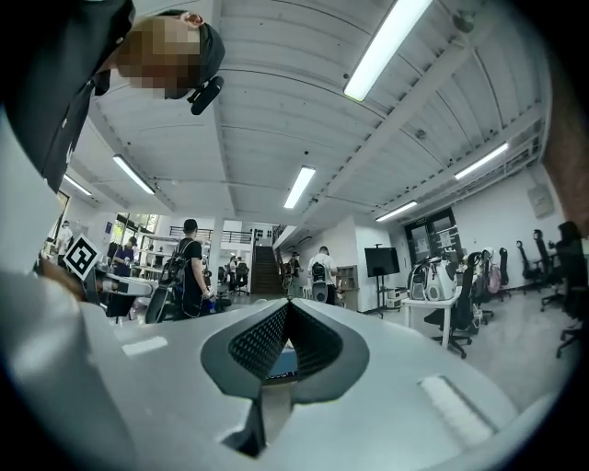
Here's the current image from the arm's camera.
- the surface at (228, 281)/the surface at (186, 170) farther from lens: surface at (228, 281)
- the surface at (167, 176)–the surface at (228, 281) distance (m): 3.11
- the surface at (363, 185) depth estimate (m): 2.64
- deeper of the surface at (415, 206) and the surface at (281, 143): surface at (415, 206)
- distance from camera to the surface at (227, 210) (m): 3.73
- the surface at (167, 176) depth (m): 2.12
